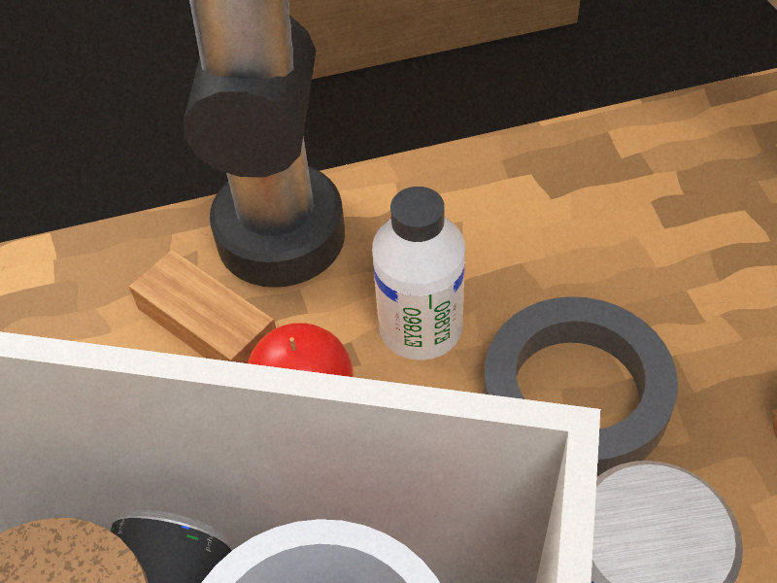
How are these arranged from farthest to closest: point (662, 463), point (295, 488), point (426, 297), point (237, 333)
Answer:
point (237, 333) > point (426, 297) > point (662, 463) > point (295, 488)

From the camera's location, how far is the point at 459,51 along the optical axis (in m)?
1.933

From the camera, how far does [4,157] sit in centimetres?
181.1

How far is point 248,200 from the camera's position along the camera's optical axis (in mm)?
624

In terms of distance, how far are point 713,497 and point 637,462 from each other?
3.6 cm

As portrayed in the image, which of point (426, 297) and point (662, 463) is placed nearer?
point (662, 463)

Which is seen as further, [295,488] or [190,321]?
[190,321]

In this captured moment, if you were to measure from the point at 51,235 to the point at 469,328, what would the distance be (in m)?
0.304

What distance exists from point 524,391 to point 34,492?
289 millimetres

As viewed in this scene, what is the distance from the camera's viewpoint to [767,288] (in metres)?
0.649

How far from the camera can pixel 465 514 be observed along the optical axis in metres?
0.417

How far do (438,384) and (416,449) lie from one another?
239 mm

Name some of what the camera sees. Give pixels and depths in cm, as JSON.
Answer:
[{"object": "block", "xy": [200, 310], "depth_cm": 62.5}]

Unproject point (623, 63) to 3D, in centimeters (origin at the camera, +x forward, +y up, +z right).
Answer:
(189.3, 43.5, 44.8)

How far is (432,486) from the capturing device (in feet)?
1.316

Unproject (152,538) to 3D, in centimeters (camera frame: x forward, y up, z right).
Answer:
(40.4, -10.1, -9.6)

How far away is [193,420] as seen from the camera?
1.282 ft

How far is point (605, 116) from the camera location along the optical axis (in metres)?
0.750
